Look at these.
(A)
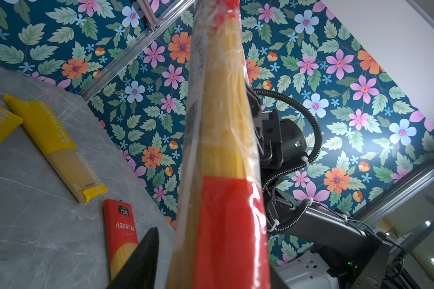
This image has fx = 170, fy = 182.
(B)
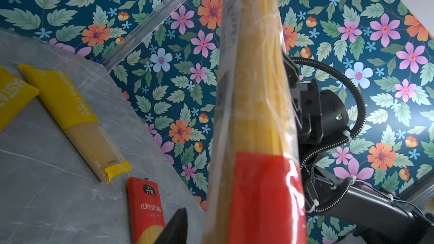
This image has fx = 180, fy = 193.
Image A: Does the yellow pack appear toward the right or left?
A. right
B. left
B
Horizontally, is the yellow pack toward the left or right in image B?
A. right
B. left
B
